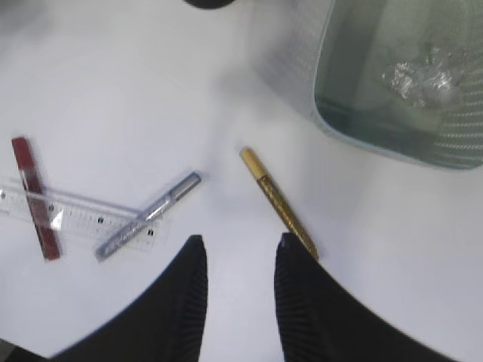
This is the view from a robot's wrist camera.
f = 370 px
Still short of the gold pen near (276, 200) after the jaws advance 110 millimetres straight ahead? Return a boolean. True
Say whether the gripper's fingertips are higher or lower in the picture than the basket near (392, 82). Lower
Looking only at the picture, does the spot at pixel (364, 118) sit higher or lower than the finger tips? Higher
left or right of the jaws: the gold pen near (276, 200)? Right
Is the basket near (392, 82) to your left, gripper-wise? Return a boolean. False
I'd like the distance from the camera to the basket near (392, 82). 363 millimetres
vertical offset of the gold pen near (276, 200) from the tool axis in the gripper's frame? 104 millimetres down
